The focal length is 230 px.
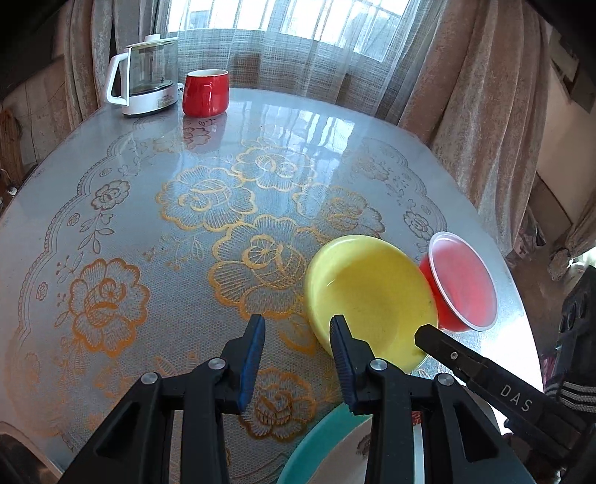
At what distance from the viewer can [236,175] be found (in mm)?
261

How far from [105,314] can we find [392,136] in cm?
67.4

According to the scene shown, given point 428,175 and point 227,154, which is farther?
point 428,175

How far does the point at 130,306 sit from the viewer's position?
14.6cm

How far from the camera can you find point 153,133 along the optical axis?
0.939 ft

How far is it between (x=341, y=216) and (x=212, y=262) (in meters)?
0.154

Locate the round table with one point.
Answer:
[149,223]

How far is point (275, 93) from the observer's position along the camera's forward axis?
1.641 ft

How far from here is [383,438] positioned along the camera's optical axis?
4.4 centimetres

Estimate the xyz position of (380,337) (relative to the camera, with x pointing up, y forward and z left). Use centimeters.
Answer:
(-6.8, 18.2, -7.4)

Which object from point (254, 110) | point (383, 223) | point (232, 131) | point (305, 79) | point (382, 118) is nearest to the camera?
point (383, 223)

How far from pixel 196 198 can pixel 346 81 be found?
0.847 m

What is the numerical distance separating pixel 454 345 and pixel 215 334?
17.0 centimetres

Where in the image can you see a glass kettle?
(145, 77)

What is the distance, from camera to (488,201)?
741mm

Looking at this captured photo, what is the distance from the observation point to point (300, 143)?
34.5cm

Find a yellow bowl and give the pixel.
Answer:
(373, 294)

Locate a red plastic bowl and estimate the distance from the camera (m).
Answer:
[462, 283], 0.221 m

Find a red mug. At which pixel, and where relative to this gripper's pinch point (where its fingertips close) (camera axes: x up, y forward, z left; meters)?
(205, 92), offset (0.320, 0.160, 0.155)

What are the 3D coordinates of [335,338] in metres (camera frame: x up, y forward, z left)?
(-0.037, 0.102, -0.019)

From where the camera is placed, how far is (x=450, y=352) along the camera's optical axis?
0.380 ft

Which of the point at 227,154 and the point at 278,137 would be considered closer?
the point at 227,154
